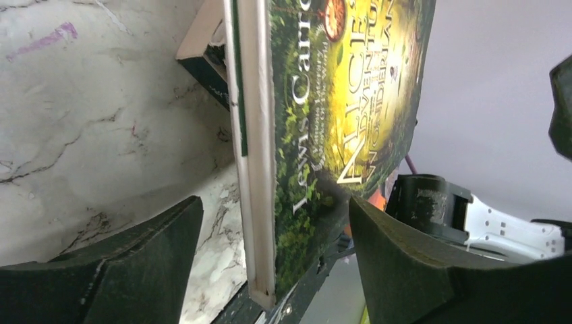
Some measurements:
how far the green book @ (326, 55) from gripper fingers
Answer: 8 centimeters
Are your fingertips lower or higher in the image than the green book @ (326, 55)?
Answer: lower
